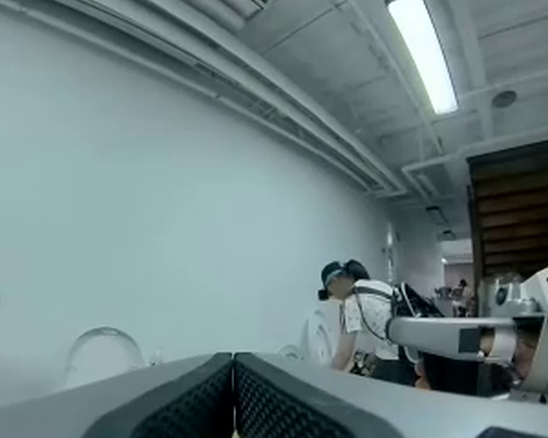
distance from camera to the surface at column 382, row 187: 3.457 m.
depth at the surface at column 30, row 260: 0.924 m.
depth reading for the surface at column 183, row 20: 1.199 m.
